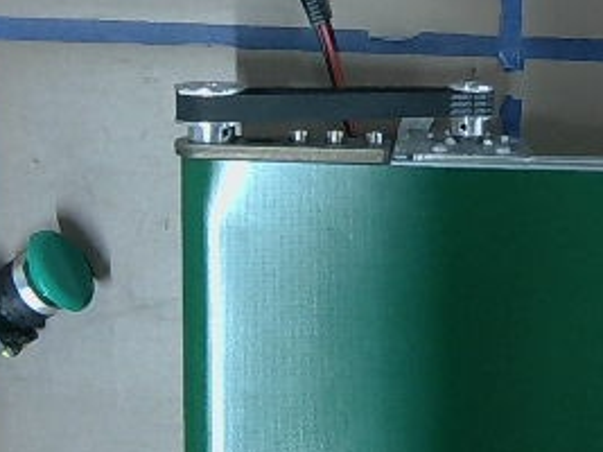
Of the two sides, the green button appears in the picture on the left.
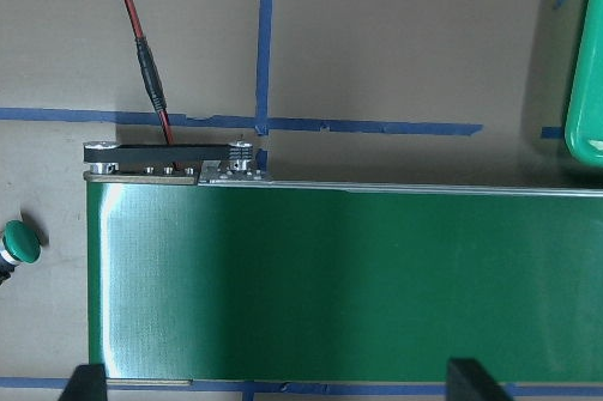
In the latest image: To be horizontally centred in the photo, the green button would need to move right.
